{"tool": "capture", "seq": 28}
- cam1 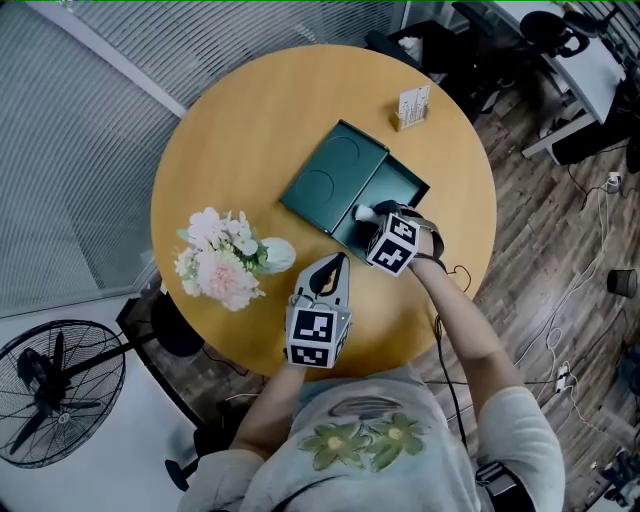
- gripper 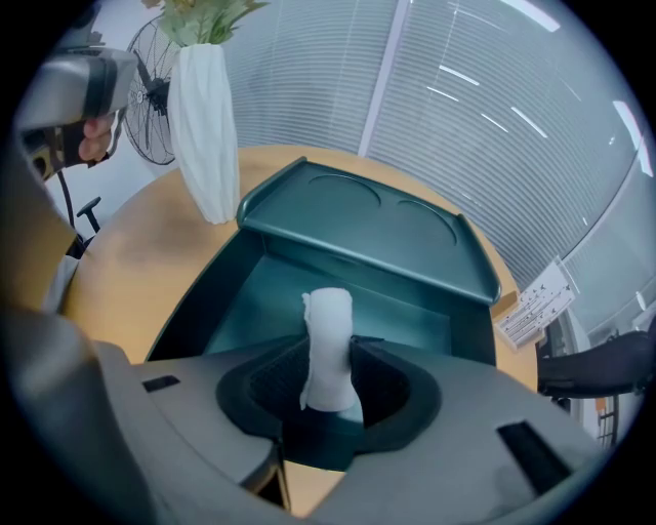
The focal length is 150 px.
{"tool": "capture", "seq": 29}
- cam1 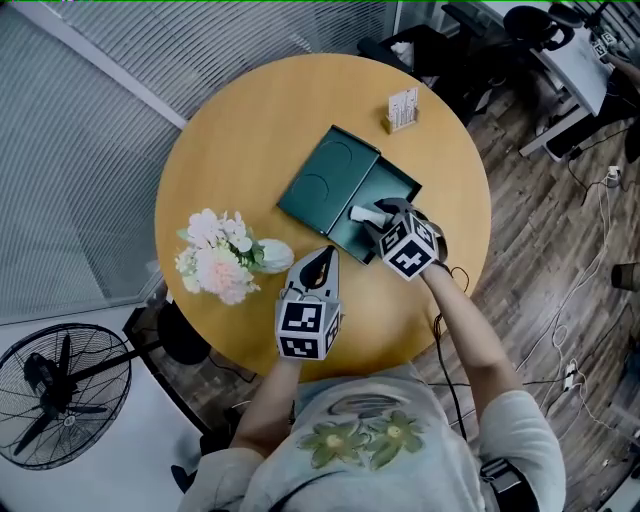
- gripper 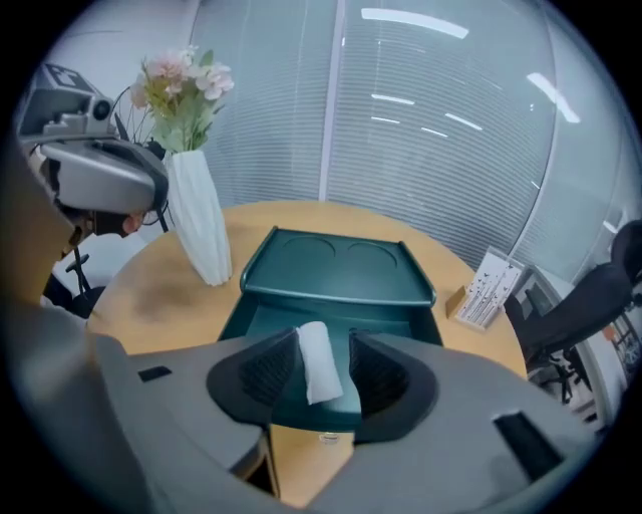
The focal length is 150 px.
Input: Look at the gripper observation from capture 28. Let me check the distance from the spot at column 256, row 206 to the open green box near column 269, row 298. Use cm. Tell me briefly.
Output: Somewhere around 8.9 centimetres.
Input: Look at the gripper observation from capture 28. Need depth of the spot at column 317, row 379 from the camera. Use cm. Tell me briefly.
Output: Roughly 9.8 centimetres.
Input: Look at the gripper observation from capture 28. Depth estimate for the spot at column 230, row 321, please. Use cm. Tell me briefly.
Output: Close to 12.6 centimetres.
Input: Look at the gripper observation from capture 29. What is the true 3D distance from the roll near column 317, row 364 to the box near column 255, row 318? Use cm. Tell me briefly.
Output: Approximately 12.2 centimetres.
